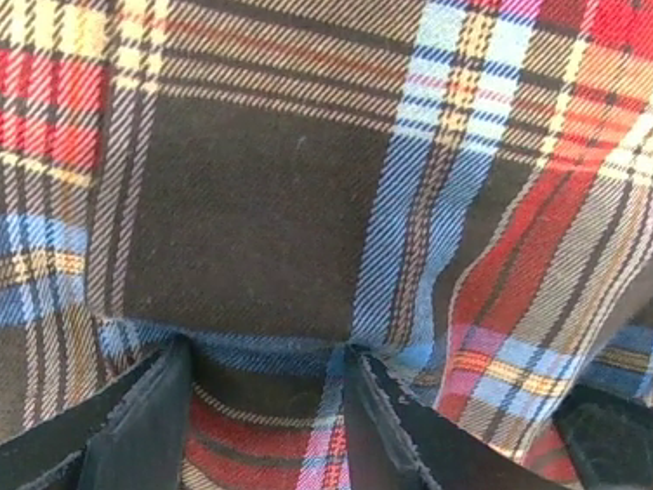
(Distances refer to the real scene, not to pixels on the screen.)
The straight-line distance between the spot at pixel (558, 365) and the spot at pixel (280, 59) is 9.7 cm.
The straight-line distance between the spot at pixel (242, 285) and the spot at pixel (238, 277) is 0.2 cm.
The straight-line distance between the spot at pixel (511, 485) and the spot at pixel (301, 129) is 6.9 cm.
